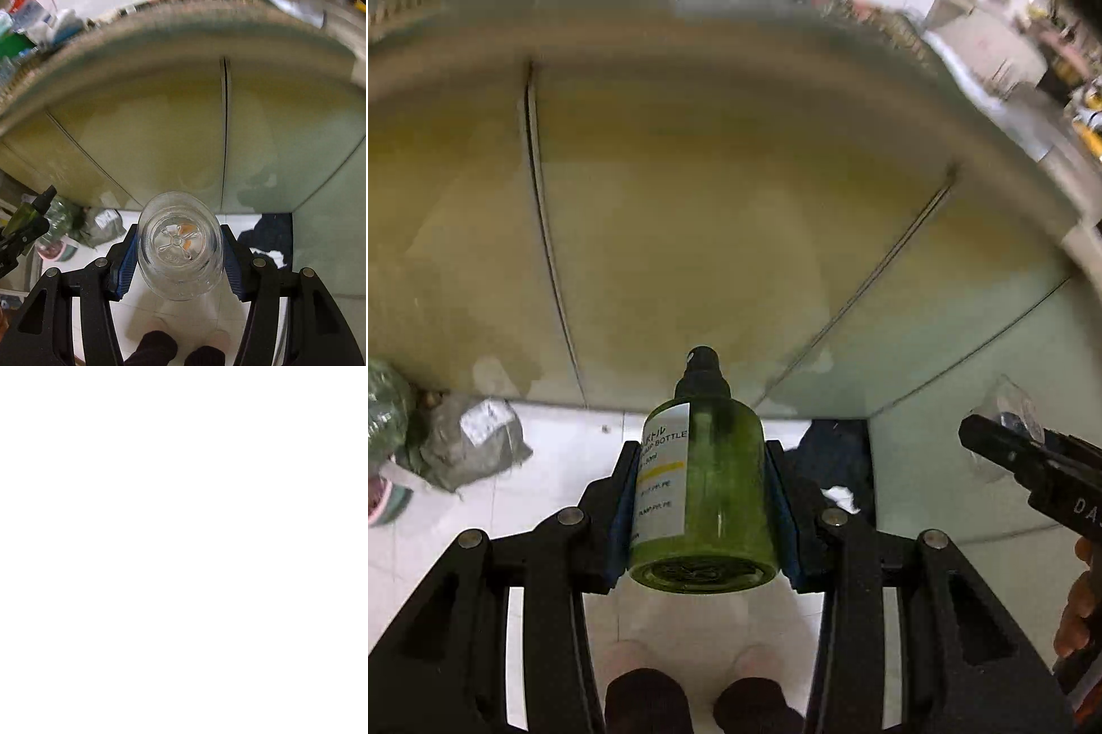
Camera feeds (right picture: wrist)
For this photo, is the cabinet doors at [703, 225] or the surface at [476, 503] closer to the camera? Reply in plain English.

In the comparison between the cabinet doors at [703, 225] and the surface at [476, 503], the closer to the camera is the cabinet doors at [703, 225].

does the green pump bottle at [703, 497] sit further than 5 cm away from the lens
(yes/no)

yes

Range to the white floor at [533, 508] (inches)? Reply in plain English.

The distance from the camera to the white floor at [533, 508] is 22.5 in.

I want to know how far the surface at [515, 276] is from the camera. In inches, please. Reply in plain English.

Seen from the camera, the surface at [515, 276] lies at a depth of 11.8 in.

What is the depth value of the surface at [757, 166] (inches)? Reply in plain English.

In this image, the depth of the surface at [757, 166] is roughly 8.7 in.

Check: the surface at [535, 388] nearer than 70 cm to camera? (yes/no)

yes

